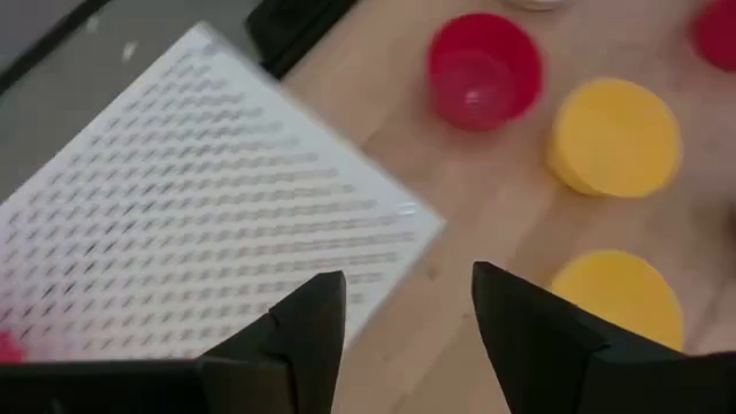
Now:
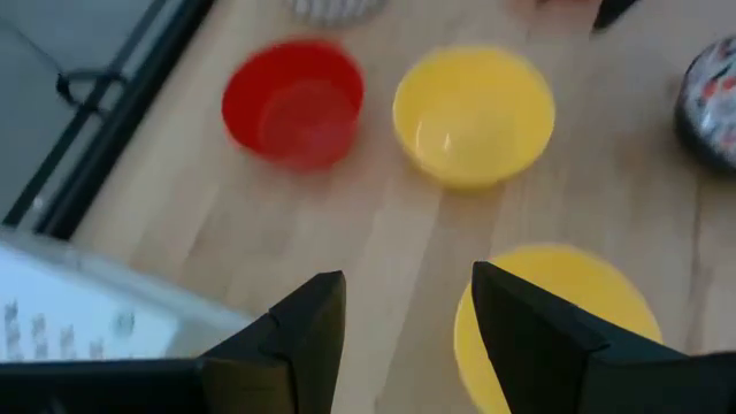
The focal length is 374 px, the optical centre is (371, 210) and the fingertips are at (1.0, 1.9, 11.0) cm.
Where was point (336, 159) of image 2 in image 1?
[490, 129]
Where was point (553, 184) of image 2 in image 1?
[645, 217]
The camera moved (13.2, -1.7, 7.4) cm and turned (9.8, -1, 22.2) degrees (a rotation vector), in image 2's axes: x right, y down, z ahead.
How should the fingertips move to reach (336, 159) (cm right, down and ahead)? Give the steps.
In image 1: (490, 129)
Lens distortion: small
Without the rotation = (490, 129) rotated by (-9.8, 1, -22.2) degrees = (467, 154)
Shift in x = 467 − 336 = 131 px
Pixels from centre = 467 − 371 = 96 px
Depth = (focal length × move right − pixels from centre × move ahead) ÷ shift = (374 × 13.2 − 96 × 7.4) ÷ 131 = (4936.8 − 710.4) ÷ 131 = 4226.4 ÷ 131 = 32.3 cm
Right of the camera = (x − centre x) × depth ÷ focal length = (336 − 371) × 32.3 ÷ 374 = -3.0 cm
Down from the camera = (y − centre y) × depth ÷ focal length = (159 − 210) × 32.3 ÷ 374 = -4.4 cm
Offset = (right, down, depth) − fingertips = (-3.0, -4.4, 32.3) − (1.0, 1.9, 11.0) = (-4.0, -6.3, 21.3) cm
Between the fingers? no
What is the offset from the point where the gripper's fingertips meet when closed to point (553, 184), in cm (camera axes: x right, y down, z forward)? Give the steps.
In image 1: (645, 217)
Lens distortion: small
Without the rotation = (645, 217) rotated by (-9.8, 1, -22.2) degrees = (648, 174)
Shift in x = 648 − 553 = 95 px
Pixels from centre = 648 − 371 = 277 px
Depth = (focal length × move right − pixels from centre × move ahead) ÷ shift = (374 × 13.2 − 277 × 7.4) ÷ 95 = (4936.8 − 2049.8) ÷ 95 = 2887 ÷ 95 = 30.4 cm
Right of the camera ≈ 15.0 cm
Down from the camera ≈ -2.1 cm
Offset = (right, down, depth) − fingertips = (15.0, -2.1, 30.4) − (1.0, 1.9, 11.0) = (14.0, -4.0, 19.4) cm
Between the fingers? no
